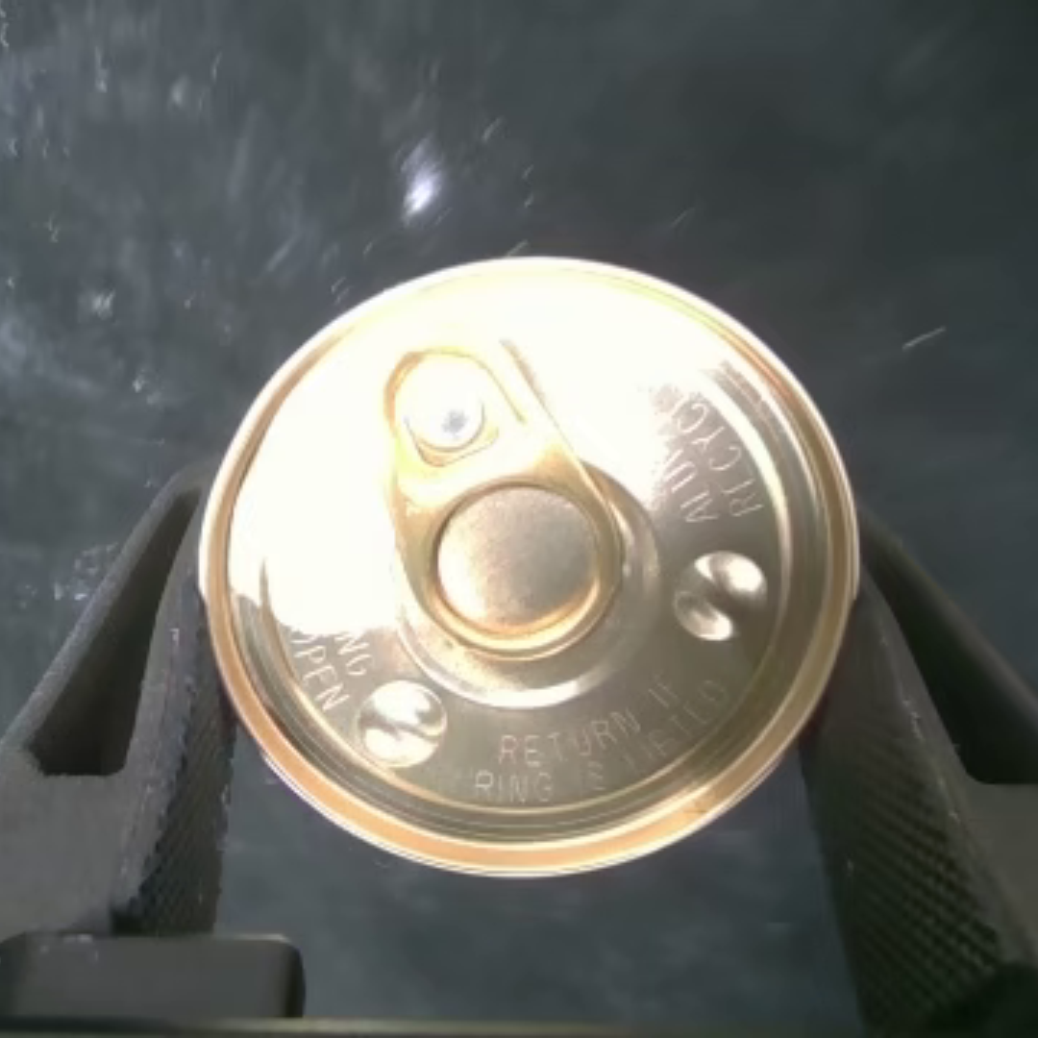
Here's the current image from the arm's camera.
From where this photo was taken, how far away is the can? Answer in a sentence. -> The can has a depth from the camera of 0.098 m.
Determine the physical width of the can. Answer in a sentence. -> The estimated width of the can is 0.068 m.
